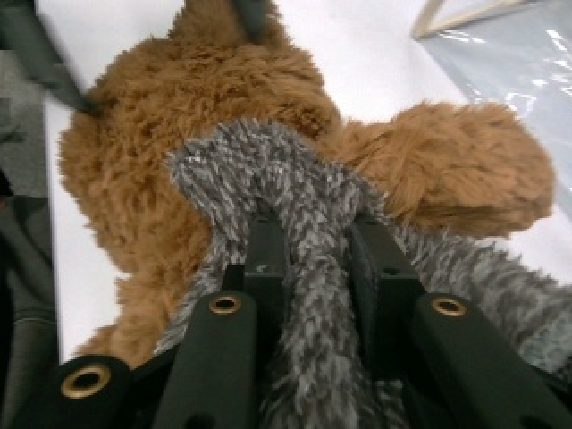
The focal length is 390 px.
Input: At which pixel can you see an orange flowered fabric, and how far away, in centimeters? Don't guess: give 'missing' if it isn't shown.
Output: missing
